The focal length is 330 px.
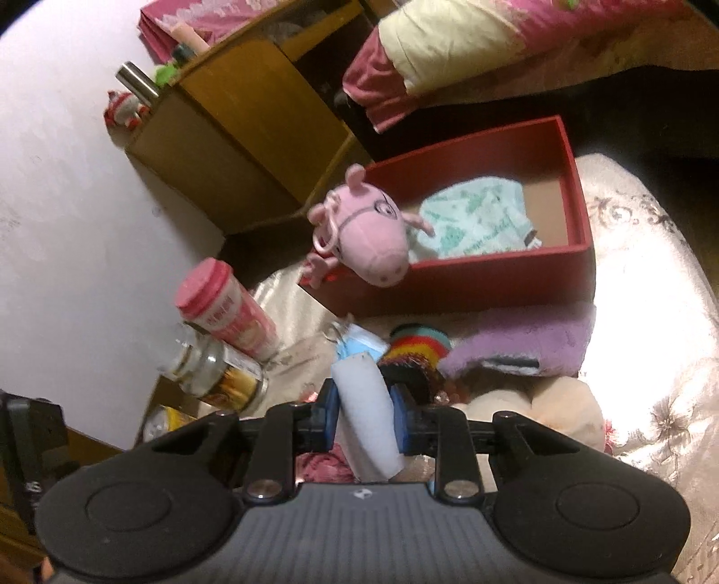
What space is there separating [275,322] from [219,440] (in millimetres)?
384

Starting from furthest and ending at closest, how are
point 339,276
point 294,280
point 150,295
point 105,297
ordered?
point 150,295
point 105,297
point 294,280
point 339,276

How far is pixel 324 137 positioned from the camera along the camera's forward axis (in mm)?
886

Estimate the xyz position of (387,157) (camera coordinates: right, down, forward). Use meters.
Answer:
(0.041, -0.257, 0.513)

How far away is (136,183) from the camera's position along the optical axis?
84.8 cm

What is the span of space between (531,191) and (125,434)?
1.216m

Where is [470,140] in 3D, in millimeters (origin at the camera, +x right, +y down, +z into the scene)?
(116, -186, 315)

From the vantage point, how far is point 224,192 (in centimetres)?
89.1

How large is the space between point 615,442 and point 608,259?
0.154m

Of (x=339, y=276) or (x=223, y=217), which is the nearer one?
(x=339, y=276)

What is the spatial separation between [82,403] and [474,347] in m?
1.090

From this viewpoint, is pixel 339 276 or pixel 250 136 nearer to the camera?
pixel 339 276

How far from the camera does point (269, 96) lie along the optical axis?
718 millimetres

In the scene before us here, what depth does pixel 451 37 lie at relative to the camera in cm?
29.6

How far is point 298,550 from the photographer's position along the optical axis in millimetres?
41

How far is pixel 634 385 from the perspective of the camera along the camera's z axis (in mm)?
176

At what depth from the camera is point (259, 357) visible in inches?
15.69

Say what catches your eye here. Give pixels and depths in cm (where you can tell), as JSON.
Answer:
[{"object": "mask", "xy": [360, 346]}, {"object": "box", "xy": [575, 190], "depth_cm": 20.5}, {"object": "jar", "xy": [216, 378], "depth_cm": 33.1}, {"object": "pig", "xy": [373, 238], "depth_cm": 23.5}]
